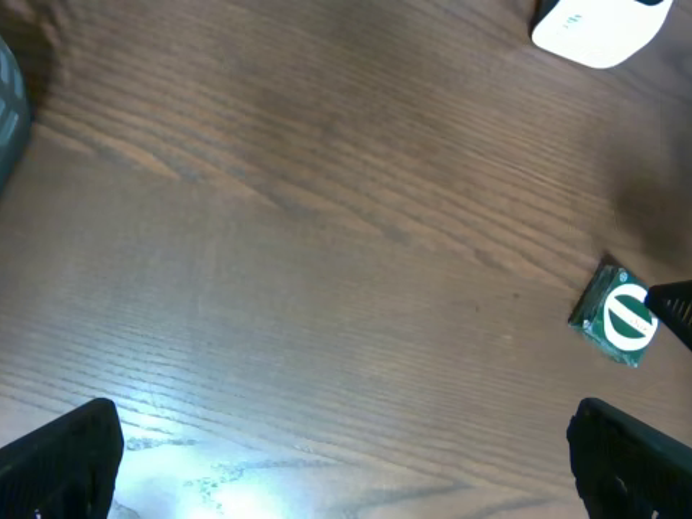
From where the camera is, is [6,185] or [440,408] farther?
[440,408]

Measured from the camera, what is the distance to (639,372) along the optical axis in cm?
42.8

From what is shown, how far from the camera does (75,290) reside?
323 mm

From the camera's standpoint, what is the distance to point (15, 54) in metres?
0.318

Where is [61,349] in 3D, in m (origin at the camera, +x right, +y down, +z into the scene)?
(-0.197, 0.062, 0.320)

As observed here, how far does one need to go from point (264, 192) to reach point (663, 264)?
37.3cm

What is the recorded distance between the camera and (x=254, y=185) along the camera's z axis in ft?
1.161

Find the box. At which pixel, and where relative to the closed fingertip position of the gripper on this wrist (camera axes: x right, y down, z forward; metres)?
(614, 316), offset (0.229, 0.014, 0.300)

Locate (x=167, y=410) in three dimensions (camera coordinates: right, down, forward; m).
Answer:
(-0.128, 0.108, 0.334)

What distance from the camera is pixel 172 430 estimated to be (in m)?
0.334

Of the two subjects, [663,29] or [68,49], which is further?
[663,29]

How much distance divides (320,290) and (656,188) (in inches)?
13.12

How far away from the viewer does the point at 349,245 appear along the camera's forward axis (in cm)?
36.9

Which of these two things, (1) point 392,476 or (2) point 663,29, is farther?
(2) point 663,29

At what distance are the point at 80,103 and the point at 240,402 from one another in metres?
0.244

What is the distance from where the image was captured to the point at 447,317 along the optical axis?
0.386 metres

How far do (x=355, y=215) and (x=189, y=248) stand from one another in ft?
0.420

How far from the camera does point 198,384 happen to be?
34.0 centimetres
